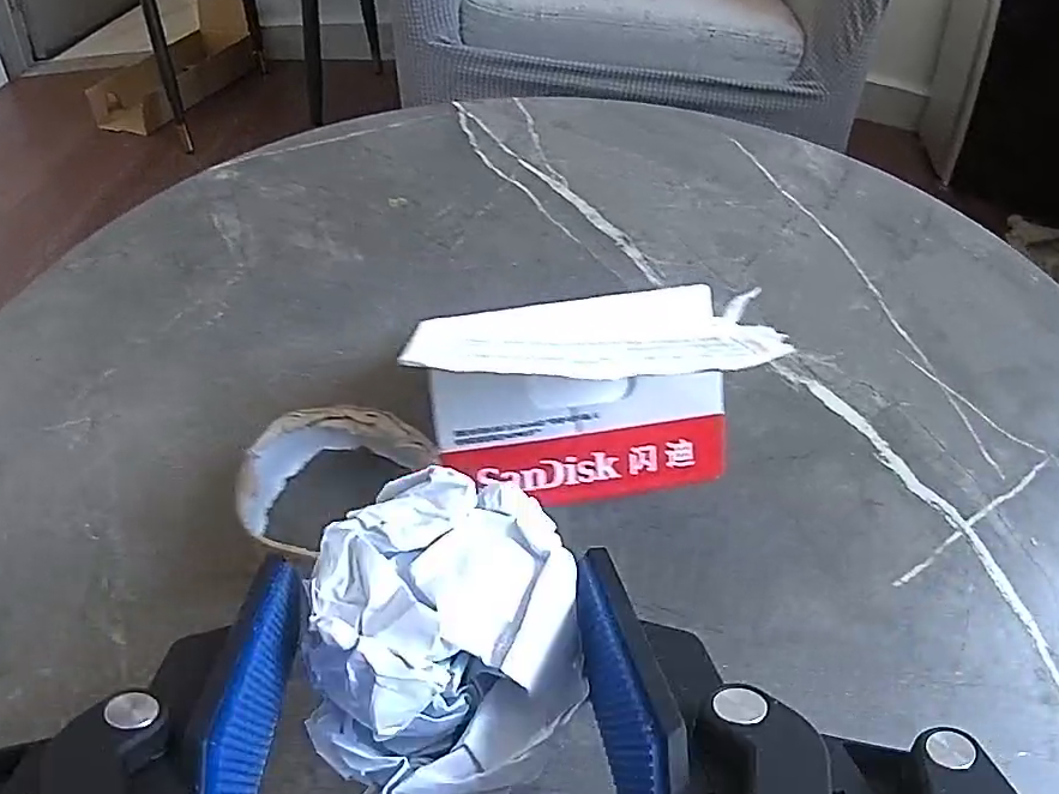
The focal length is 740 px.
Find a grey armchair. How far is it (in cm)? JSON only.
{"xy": [492, 18], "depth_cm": 91.0}
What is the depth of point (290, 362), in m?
0.226
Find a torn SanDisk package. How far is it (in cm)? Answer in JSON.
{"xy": [578, 414], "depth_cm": 18.0}
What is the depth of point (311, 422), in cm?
19.0
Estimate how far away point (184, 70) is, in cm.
152.9
